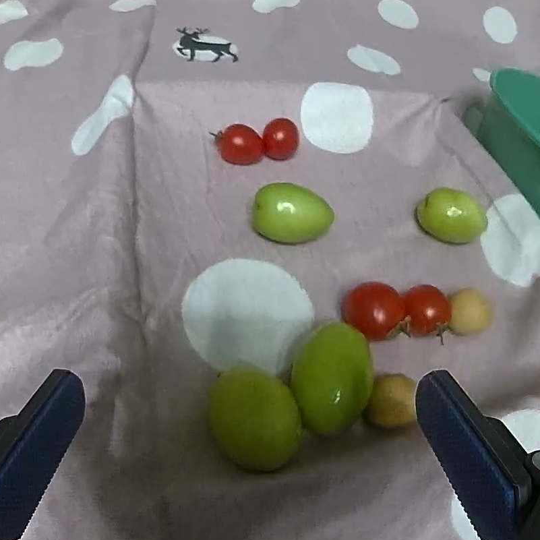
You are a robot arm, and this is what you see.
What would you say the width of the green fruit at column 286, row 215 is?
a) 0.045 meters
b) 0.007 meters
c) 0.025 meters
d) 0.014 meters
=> a
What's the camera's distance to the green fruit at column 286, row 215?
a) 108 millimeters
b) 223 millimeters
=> b
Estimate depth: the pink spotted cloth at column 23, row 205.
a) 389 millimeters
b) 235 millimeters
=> b
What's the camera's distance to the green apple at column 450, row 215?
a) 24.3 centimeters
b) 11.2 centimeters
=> a
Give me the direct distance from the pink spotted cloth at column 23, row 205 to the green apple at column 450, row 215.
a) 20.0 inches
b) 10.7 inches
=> b
